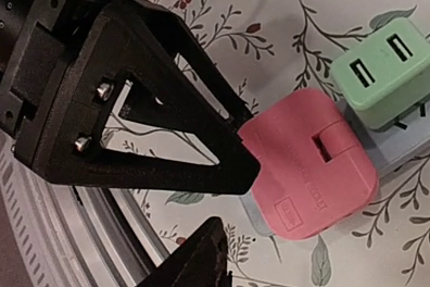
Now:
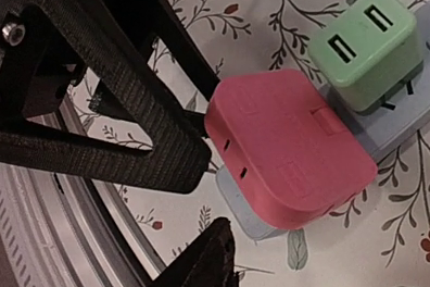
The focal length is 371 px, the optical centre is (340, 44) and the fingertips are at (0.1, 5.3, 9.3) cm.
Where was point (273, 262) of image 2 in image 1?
[297, 279]
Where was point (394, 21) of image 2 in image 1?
[414, 52]
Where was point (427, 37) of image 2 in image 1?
out of view
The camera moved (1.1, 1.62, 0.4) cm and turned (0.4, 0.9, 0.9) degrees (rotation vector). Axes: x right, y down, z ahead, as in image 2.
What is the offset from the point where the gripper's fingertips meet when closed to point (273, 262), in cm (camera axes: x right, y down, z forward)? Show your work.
Match in image 1: (297, 279)
Lens distortion: too large to triangulate
Depth ≈ 17.4 cm
Right of the camera ≈ -3.6 cm
Down from the camera ≈ 11.7 cm
Offset = (right, down, depth) - fingertips = (-3.6, 11.7, 17.4) - (0.1, 5.3, 9.3) = (-3.7, 6.4, 8.1) cm
Between the fingers? no
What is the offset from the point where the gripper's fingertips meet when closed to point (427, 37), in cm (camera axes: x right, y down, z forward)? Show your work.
Match in image 1: out of view, so can't triangulate
Depth ≈ 17.9 cm
Right of the camera = (x - centre x) * depth / focal length = (427 - 340) * 17.9 / 371 = 4.2 cm
Down from the camera = (y - centre y) * depth / focal length = (37 - 44) * 17.9 / 371 = -0.3 cm
Offset = (right, down, depth) - fingertips = (4.2, -0.3, 17.9) - (0.1, 5.3, 9.3) = (4.1, -5.6, 8.6) cm
Between the fingers? no
